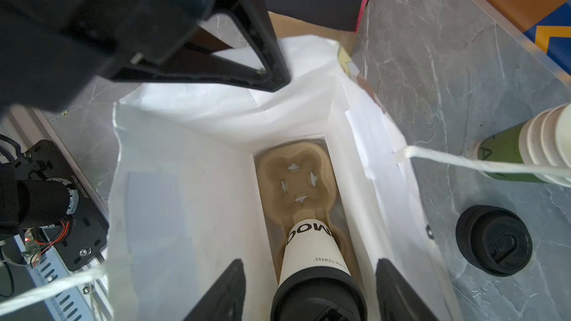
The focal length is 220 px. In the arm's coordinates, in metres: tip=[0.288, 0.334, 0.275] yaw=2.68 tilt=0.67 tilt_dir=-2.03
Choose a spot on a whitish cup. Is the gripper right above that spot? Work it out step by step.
Whitish cup: pixel (316, 254)
Where the gripper would land: (312, 220)
Offset right in the picture ≈ 0.004 m
Offset up in the picture ≈ -0.024 m
Picture right, in the arm's axes = (cos(yaw), sin(yaw)) = (cos(2.68), sin(2.68)) = (-0.895, 0.445)
Picture up, in the arm's axes = (-sin(yaw), cos(yaw)) = (-0.445, -0.895)
Move = offset right × picture right + offset up × picture up = 0.004 × (-0.895, 0.445) + (-0.024) × (-0.445, -0.895) = (0.007, 0.023) m
New position = tip + move = (0.288, 0.334) + (0.007, 0.023) = (0.295, 0.357) m
Distance to move = √(0.007² + 0.023²) = 0.024 m
Lined up (within 0.02 m)? 0.024 ≥ 0.02, so no
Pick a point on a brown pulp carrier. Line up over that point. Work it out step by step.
Brown pulp carrier: pixel (296, 181)
Where the gripper would land: (312, 220)
Offset right in the picture ≈ -0.025 m
Offset up in the picture ≈ 0.050 m
Picture right, in the arm's axes = (cos(yaw), sin(yaw)) = (cos(2.68), sin(2.68)) = (-0.895, 0.445)
Picture up, in the arm's axes = (-sin(yaw), cos(yaw)) = (-0.445, -0.895)
Move = offset right × picture right + offset up × picture up = -0.025 × (-0.895, 0.445) + 0.050 × (-0.445, -0.895) = (0.000, -0.056) m
New position = tip + move = (0.288, 0.334) + (0.000, -0.056) = (0.288, 0.278) m
Distance to move = √(0.000² + (-0.056)²) = 0.056 m
Lined up already (within 0.02 m)? 0.056 ≥ 0.02, so no
